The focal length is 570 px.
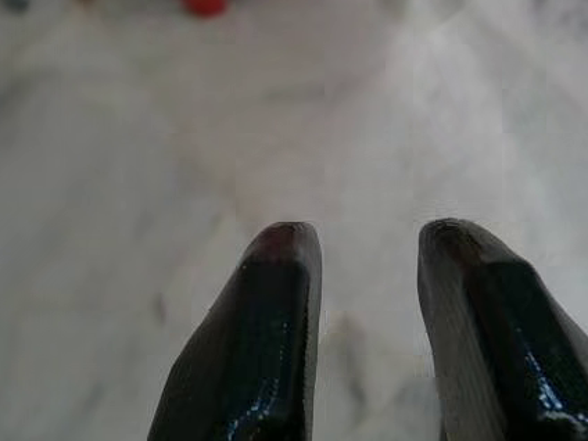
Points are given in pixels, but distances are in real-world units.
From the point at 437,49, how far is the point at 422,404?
1.487 ft

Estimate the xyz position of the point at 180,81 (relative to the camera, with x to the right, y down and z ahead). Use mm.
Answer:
(-160, -199, 804)

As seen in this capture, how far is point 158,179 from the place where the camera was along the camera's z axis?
0.79 metres

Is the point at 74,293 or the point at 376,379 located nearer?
the point at 376,379

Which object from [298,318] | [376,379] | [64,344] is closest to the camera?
[298,318]

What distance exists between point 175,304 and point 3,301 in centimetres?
25.4

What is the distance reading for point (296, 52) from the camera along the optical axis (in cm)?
78.7

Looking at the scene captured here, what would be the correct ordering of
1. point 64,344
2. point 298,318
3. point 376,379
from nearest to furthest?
point 298,318, point 376,379, point 64,344

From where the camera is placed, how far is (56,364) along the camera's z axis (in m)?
0.79

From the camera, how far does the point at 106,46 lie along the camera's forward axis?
825 mm

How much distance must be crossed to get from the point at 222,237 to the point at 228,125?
0.16 metres

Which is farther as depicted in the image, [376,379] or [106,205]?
[106,205]

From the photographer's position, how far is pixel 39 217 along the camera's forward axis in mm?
817

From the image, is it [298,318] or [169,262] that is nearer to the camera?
[298,318]

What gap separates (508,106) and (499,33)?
0.343 ft

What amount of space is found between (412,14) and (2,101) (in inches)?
23.87

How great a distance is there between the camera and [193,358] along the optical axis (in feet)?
0.22

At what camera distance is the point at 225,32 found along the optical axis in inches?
31.70

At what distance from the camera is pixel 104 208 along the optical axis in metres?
0.80

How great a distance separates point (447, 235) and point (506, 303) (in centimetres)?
2.3

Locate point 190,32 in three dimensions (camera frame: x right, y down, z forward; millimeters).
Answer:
(-148, -272, 811)

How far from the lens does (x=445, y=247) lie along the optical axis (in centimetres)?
8.3

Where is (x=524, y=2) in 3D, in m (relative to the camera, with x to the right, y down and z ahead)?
(0.309, -0.292, 0.720)
